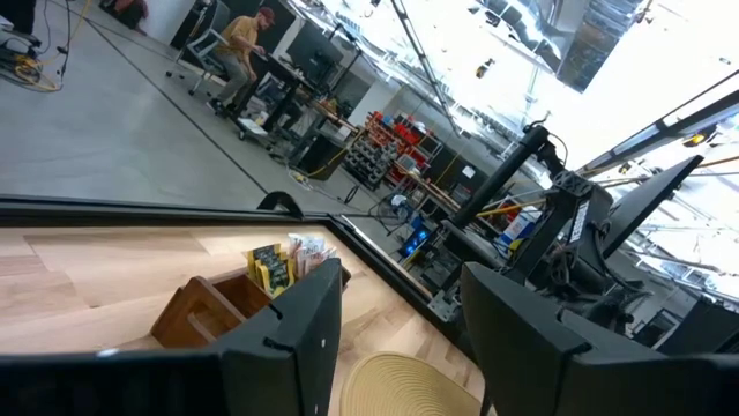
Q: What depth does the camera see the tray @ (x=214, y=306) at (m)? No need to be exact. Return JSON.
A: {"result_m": 0.3}
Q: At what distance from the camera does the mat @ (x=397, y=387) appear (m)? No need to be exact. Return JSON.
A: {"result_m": 0.5}
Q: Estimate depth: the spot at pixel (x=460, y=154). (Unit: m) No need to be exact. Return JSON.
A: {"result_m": 4.7}
